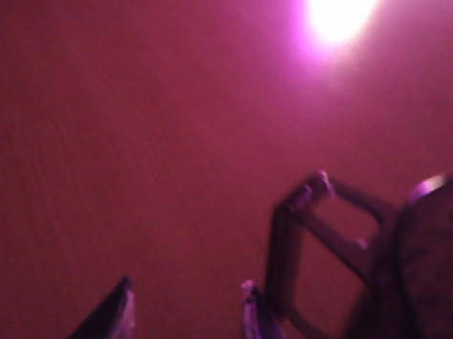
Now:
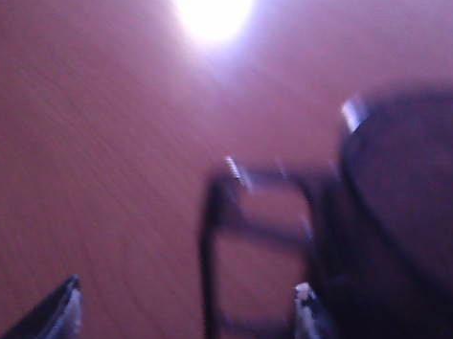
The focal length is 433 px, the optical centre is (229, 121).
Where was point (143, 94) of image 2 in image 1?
[353, 114]
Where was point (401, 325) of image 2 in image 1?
out of view
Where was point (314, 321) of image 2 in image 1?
on the gripper
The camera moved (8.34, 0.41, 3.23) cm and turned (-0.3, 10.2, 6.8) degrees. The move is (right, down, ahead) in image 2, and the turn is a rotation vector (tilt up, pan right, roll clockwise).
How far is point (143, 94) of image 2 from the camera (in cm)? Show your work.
In image 1: (353, 114)
Lens distortion: small
Without the rotation = (353, 114) rotated by (0.3, -10.2, -6.8) degrees = (271, 102)
Disparity in x = 271 - 143 = 128 px
Pixels from centre = 271 - 229 = 42 px
Depth = (focal length · move right - pixels from centre · move ahead) / disparity = (433 · 8.34 - 42 · 3.23) / 128 = (3611.22 - 135.66) / 128 = 3475.56 / 128 = 27.2 cm
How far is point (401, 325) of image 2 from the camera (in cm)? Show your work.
In image 1: out of view, so can't triangulate
Depth ≈ 16.8 cm
